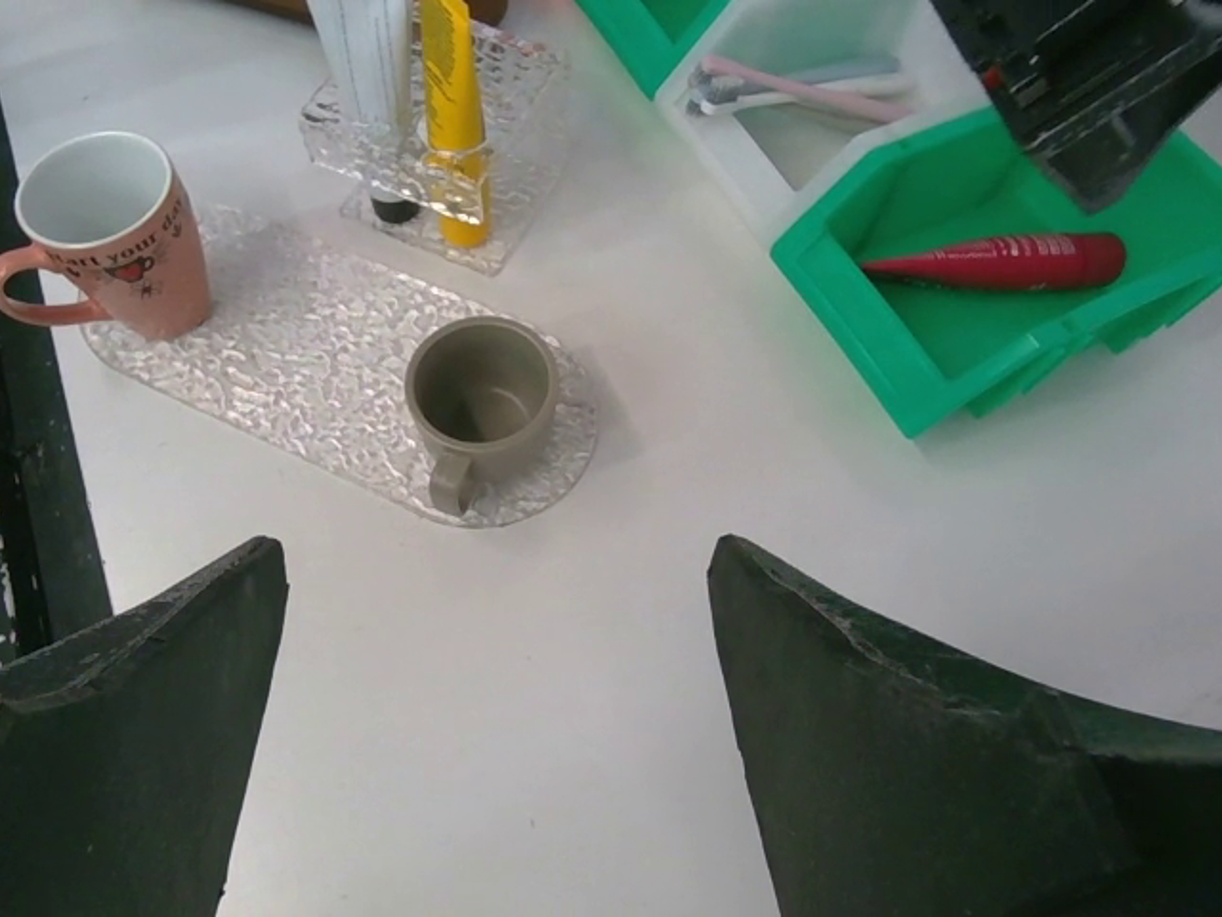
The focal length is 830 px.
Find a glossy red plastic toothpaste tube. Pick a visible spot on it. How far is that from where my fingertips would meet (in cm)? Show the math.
Where the fingertips would meet: at (498, 552), depth ≈ 14.9 cm
Glossy red plastic toothpaste tube: at (1058, 258), depth ≈ 41.2 cm
Forward = object depth − fingertip depth = 41.2 − 14.9 = 26.3 cm
Right of the fingertips ≈ 28.1 cm
Down from the fingertips ≈ -11.8 cm
Distance = √(forward² + right² + down²) = √(26.3² + 28.1² + (-11.8)²) = 40.3 cm
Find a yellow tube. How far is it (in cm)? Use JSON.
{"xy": [451, 67], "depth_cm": 34.7}
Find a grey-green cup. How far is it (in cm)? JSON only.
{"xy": [480, 377], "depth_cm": 39.3}
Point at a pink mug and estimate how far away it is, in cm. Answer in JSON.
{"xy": [104, 205], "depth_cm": 38.7}
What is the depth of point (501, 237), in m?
0.460
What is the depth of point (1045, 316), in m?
0.431
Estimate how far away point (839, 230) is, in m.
0.421
